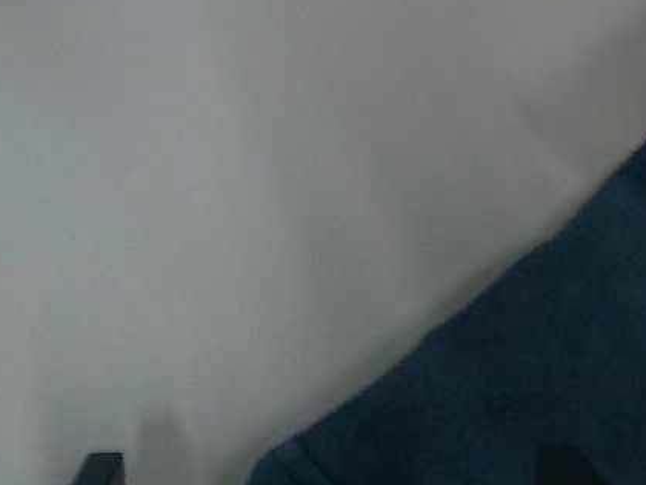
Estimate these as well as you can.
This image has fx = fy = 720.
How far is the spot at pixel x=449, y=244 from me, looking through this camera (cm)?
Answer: Around 19.0 centimeters.
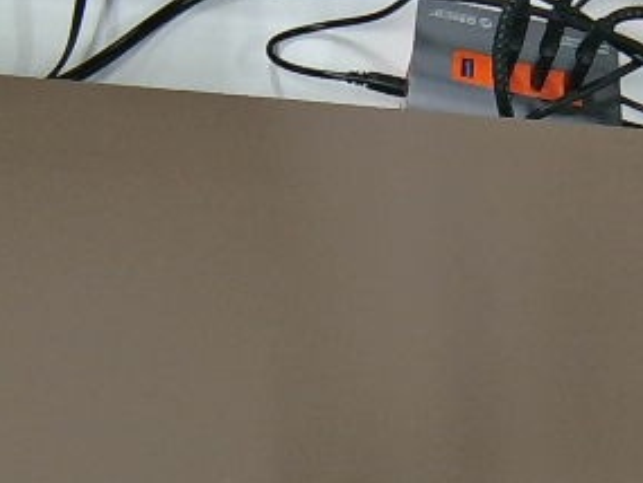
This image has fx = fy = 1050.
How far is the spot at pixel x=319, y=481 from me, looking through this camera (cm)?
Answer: Around 31.2 centimeters.
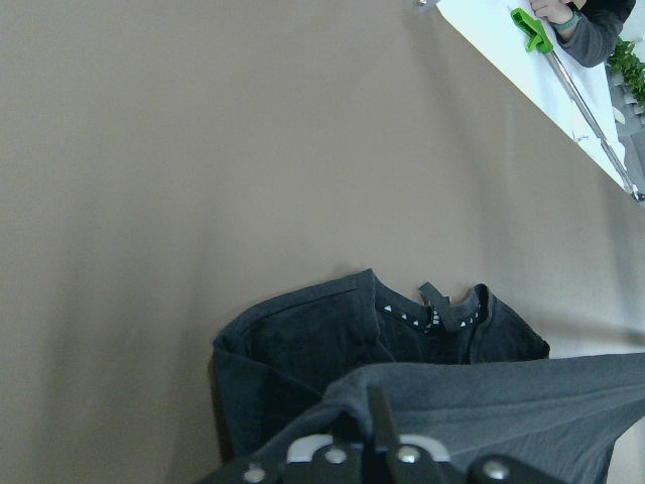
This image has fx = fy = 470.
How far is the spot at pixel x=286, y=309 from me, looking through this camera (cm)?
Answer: Around 30.2 centimeters.
